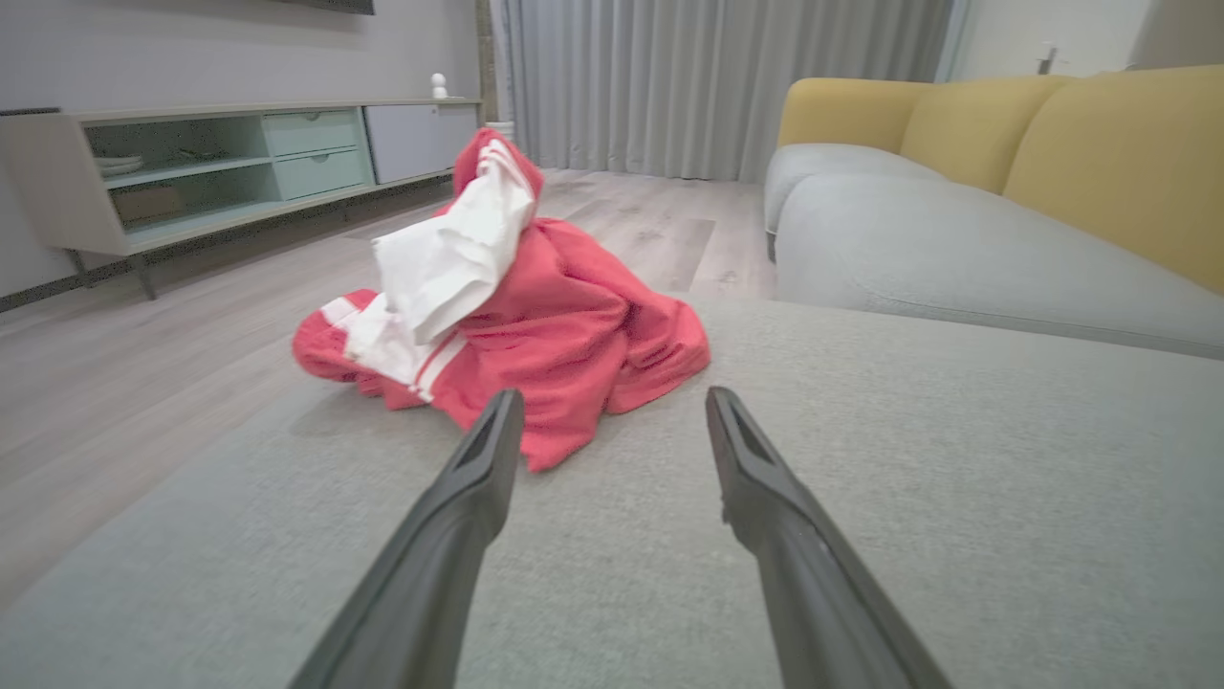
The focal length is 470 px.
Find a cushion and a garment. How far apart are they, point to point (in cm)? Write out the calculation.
Cushion: pixel (911, 247), depth ≈ 68.6 cm
Garment: pixel (576, 338), depth ≈ 24.7 cm
Difference in the image plane ≈ 49.1 cm
Depth difference = 68.6 − 24.7 = 43.9 cm
Straight-line distance = √(difference in the image plane² + depth difference²) = √(49.1² + 43.9²) = 65.9 cm
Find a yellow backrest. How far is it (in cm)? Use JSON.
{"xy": [1120, 156], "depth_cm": 90.7}
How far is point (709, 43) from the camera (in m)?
3.110
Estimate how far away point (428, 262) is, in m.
0.250
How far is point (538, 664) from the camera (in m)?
0.162
